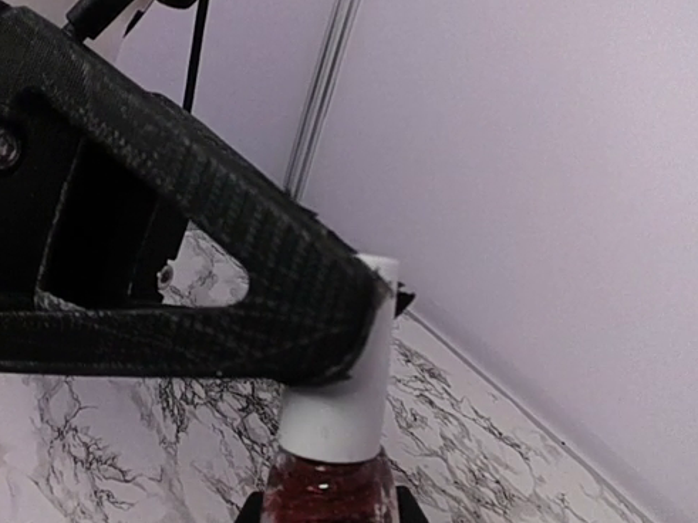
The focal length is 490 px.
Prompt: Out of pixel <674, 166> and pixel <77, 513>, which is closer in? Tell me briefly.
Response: Of pixel <674, 166> and pixel <77, 513>, the lower depth value goes to pixel <77, 513>.

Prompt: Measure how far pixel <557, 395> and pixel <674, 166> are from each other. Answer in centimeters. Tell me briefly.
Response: Pixel <557, 395> and pixel <674, 166> sit about 33.6cm from each other.

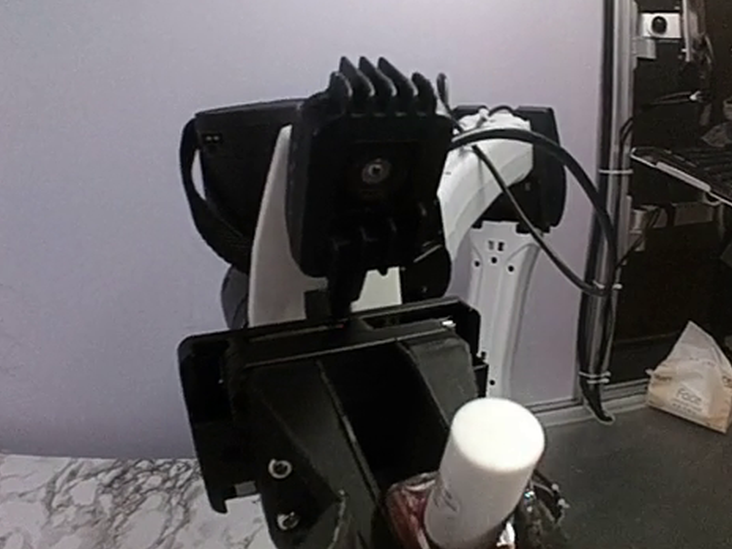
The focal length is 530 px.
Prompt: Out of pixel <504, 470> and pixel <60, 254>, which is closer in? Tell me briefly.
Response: Of pixel <504, 470> and pixel <60, 254>, the lower depth value goes to pixel <504, 470>.

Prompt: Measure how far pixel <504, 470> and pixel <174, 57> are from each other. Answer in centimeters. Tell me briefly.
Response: Pixel <504, 470> and pixel <174, 57> sit about 64.1cm from each other.

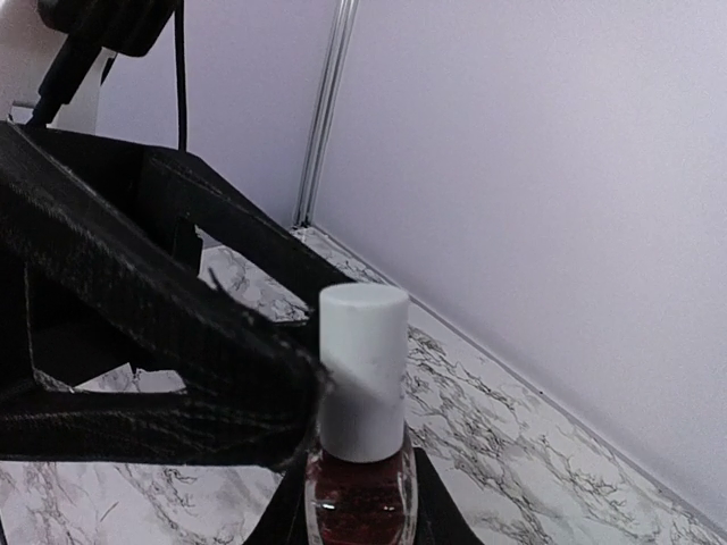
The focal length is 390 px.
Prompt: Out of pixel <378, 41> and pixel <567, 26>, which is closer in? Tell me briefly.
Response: Of pixel <378, 41> and pixel <567, 26>, the lower depth value goes to pixel <567, 26>.

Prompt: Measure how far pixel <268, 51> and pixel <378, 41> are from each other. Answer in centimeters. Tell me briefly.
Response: Pixel <268, 51> and pixel <378, 41> sit about 22.1cm from each other.

